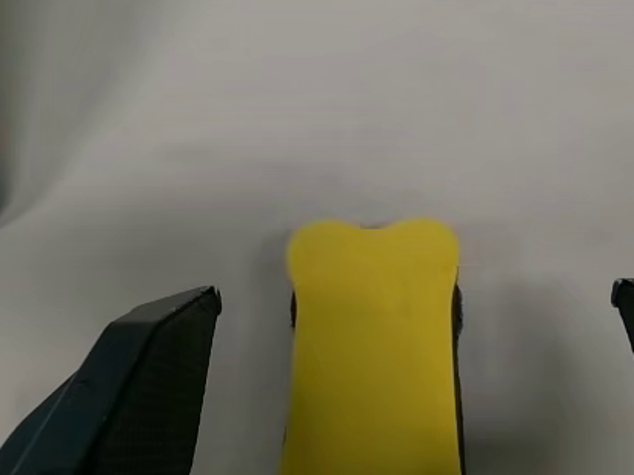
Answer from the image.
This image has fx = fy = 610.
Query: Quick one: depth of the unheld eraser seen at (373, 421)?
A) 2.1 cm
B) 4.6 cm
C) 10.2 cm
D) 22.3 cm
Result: C) 10.2 cm
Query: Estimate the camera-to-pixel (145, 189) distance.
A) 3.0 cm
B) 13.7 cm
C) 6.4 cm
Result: B) 13.7 cm
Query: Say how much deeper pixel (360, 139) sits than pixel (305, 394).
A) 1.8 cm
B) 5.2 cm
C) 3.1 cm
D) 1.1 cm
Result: C) 3.1 cm
